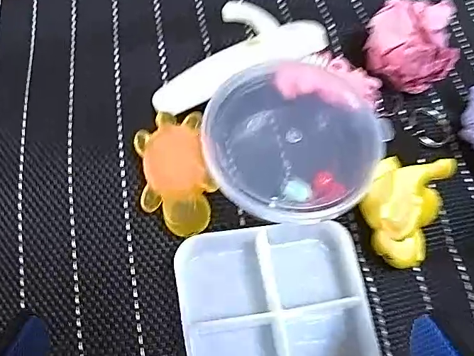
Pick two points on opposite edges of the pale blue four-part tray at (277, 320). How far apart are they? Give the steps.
Real size ≈ 5.8 cm
Opposite edges: (182, 333), (368, 305)
Size in pixels = √((368 - 182)² + (333 - 305)²) = 188 px
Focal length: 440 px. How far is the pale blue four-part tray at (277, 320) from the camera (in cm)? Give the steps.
Depth = focal length × real size / size in pixels = 440 × 5.8 / 188 = 13.6 cm
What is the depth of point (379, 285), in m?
0.15
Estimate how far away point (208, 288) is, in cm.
13.1
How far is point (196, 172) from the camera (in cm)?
14.4
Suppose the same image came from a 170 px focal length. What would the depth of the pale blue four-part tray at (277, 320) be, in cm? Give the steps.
Depth = focal length × real size / size in pixels = 170 × 5.8 / 188 = 5.2 cm
